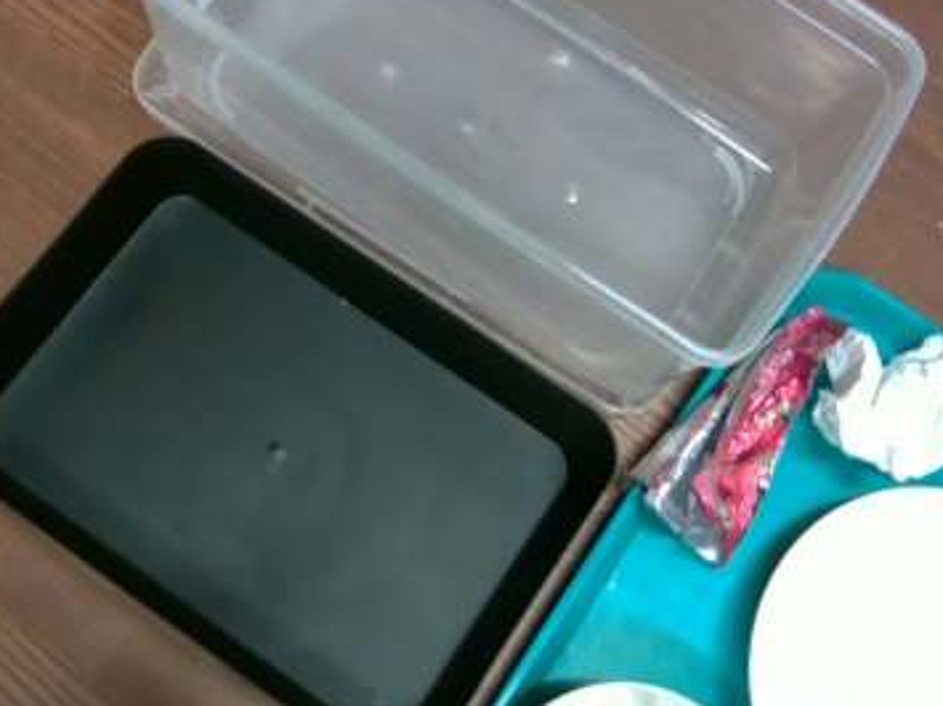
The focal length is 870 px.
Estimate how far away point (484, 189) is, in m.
0.450
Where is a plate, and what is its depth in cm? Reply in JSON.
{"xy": [939, 633], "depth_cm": 40.9}
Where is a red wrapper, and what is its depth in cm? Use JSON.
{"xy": [707, 471], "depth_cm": 39.9}
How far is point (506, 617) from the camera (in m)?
0.402
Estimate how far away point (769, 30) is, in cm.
39.9
